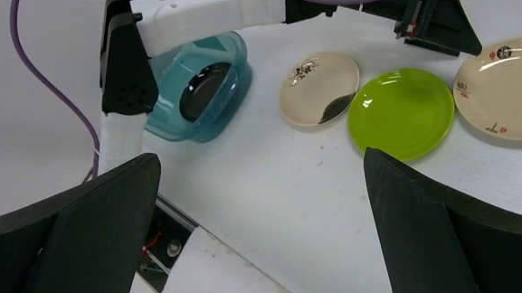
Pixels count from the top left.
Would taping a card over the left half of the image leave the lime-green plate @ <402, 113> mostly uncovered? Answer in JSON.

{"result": "yes"}

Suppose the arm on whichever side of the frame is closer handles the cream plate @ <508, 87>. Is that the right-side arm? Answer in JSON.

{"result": "yes"}

